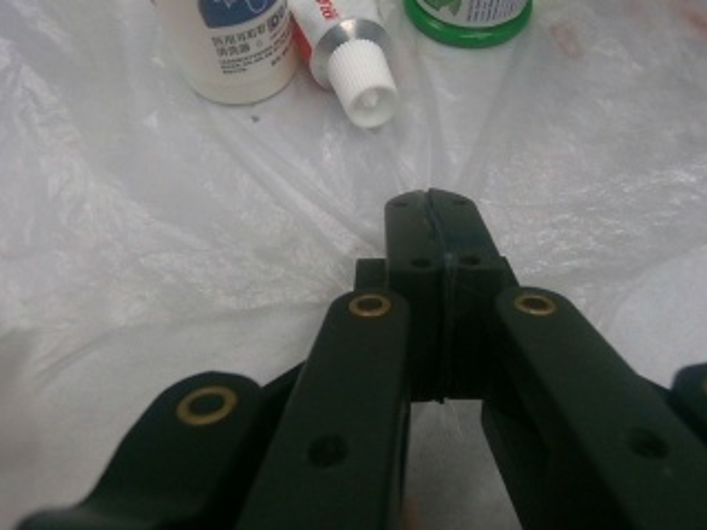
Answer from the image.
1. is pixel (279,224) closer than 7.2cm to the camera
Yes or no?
no
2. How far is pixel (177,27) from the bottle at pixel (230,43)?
around 1.2cm
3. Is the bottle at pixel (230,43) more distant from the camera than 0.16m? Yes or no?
no
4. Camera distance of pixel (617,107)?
around 12.4cm
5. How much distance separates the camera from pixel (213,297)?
around 10.5cm
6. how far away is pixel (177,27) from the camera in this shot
around 11.0cm
